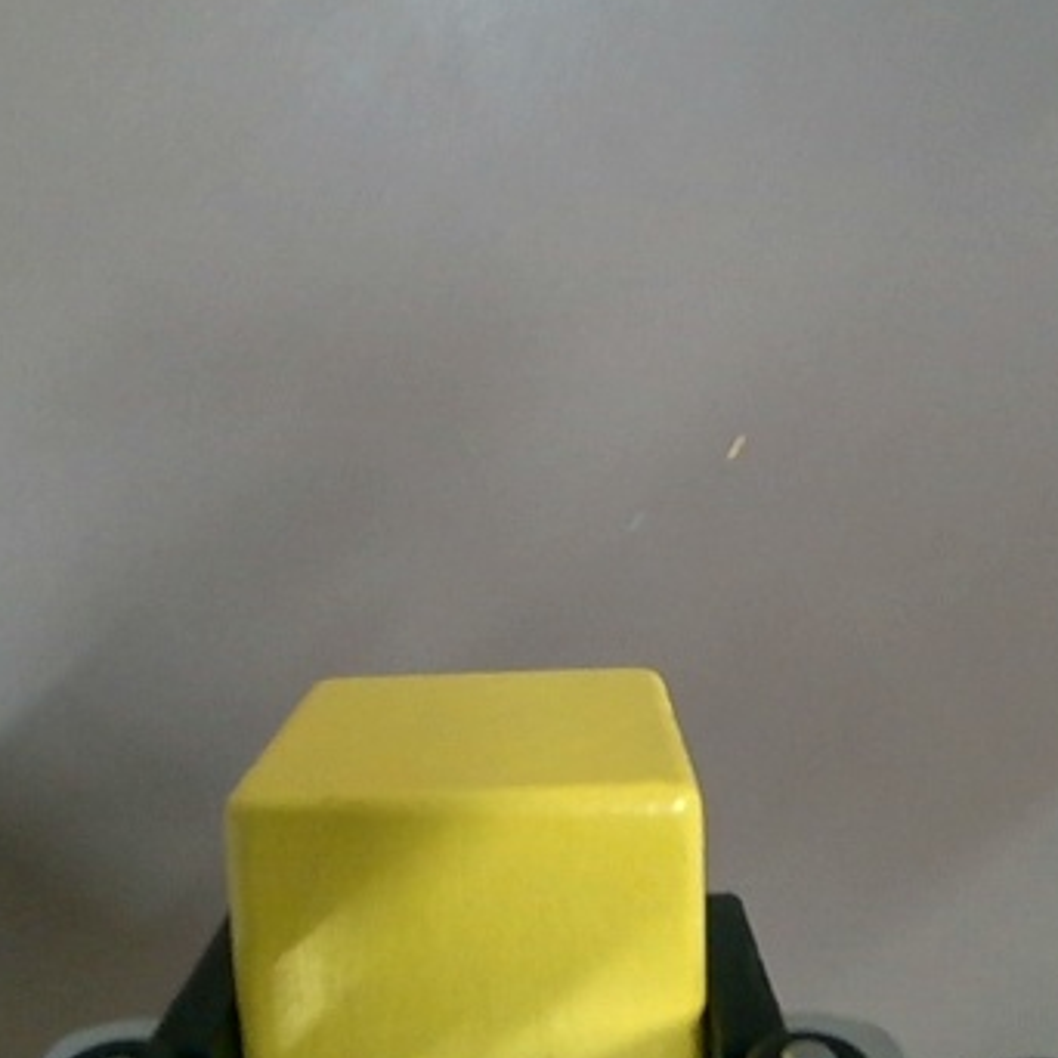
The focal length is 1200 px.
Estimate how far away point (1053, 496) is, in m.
0.461
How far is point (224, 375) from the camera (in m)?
0.401
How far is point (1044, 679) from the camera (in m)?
0.483
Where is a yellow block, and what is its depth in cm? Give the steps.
Position in the image: (468, 855)
Edge pixels: (238, 961), (701, 942)
Size in pixels = √((701 − 238)² + (961 − 942)²) = 463 px
Physical size ≈ 4.7 cm
Distance from the camera = focal length × physical size / size in pixels = 1200 × 4.7 / 463 = 12.2 cm
